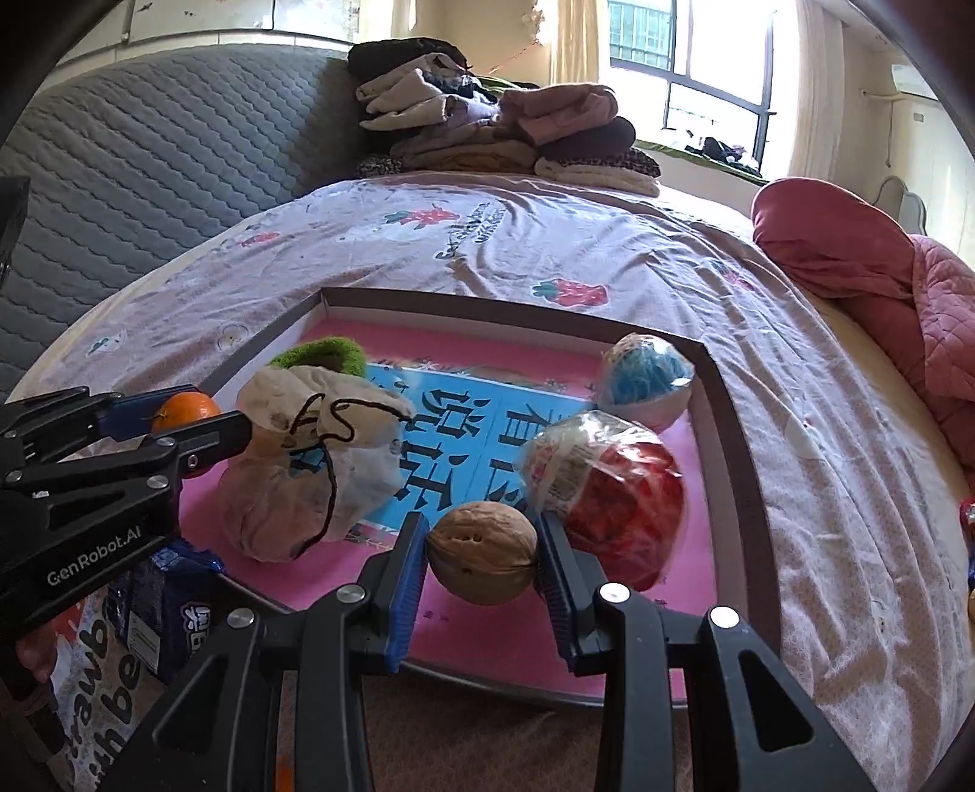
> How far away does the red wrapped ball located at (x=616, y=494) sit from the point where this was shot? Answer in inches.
Roughly 4.3 in.
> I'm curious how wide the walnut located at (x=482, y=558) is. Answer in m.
About 0.033 m, judging by the image.
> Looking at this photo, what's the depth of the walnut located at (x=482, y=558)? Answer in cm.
Looks like 10.0 cm.
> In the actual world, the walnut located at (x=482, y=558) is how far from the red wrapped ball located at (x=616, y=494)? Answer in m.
Around 0.046 m.
